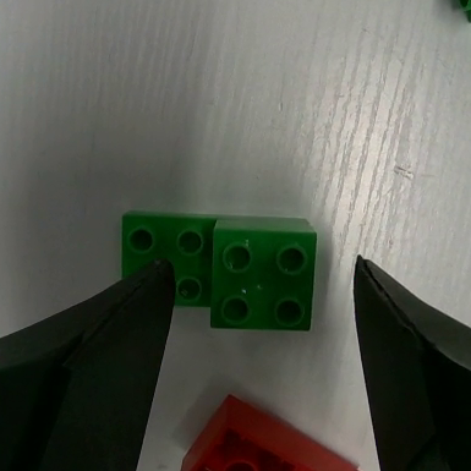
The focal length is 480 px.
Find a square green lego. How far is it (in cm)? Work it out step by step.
Location: (264, 255)
Edge pixels: (213, 271), (314, 275)
Size in pixels = √((314 - 213)² + (275 - 271)²) = 101 px
True size ≈ 3.0 cm
Depth = focal length · true size / size in pixels = 480 · 3.0 / 101 = 14.3 cm
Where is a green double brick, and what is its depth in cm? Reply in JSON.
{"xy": [246, 269], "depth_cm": 14.3}
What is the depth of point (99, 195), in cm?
16.8
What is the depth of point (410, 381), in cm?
8.4
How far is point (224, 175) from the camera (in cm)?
17.0
